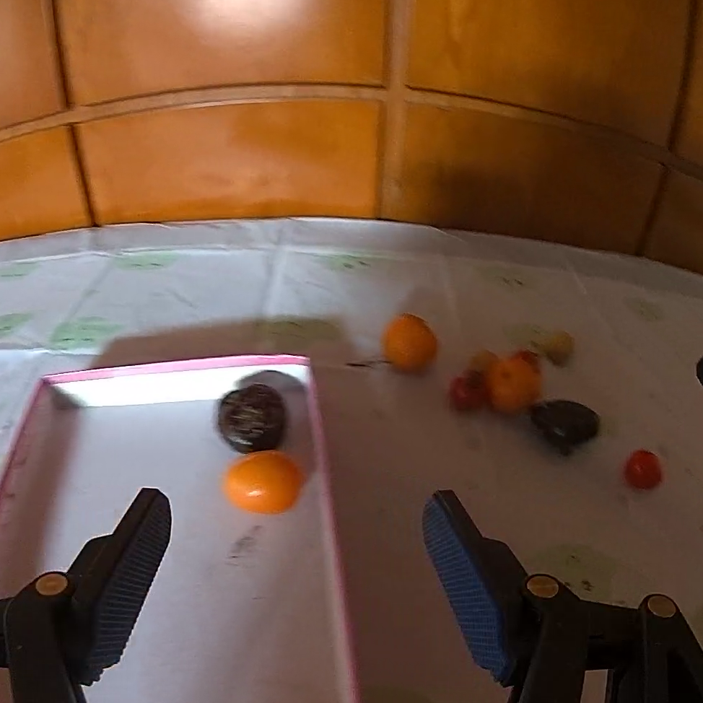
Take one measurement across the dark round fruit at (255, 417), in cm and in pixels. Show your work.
Real size ~ 4.0 cm
Edges: (216, 423), (285, 413)
Size in pixels = sqrt((285 - 216)**2 + (423 - 413)**2) = 70 px
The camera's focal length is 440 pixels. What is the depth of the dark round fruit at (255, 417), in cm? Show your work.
Depth = focal length * real size / size in pixels = 440 * 4.0 / 70 = 25.1 cm
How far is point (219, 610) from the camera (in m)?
0.193
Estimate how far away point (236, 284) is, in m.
0.393
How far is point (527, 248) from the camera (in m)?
0.458
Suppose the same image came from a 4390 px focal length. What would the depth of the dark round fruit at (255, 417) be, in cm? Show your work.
Depth = focal length * real size / size in pixels = 4390 * 4.0 / 70 = 250.9 cm
